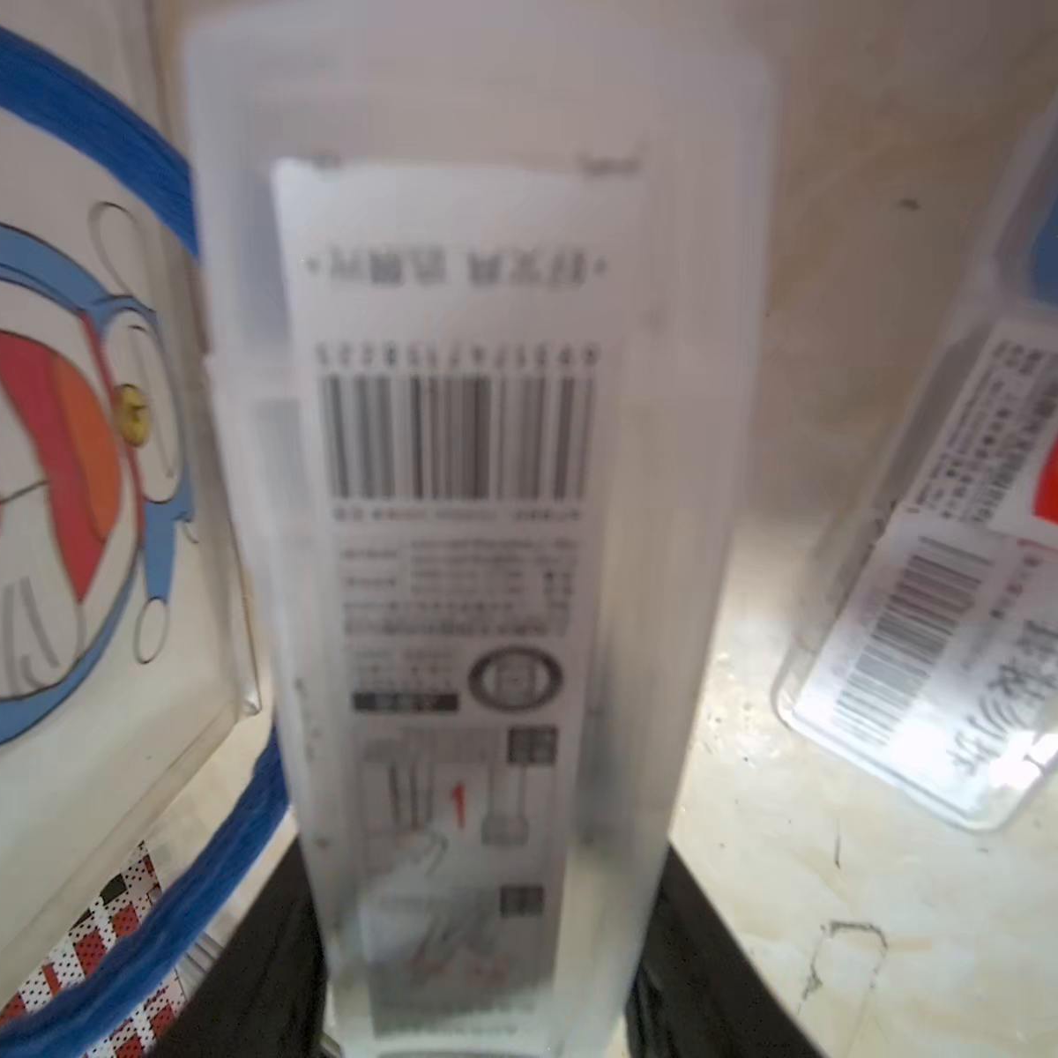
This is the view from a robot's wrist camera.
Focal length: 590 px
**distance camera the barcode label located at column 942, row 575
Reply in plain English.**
Looks like 10.2 cm.

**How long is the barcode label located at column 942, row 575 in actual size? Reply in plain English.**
It comes to about 4.1 cm.

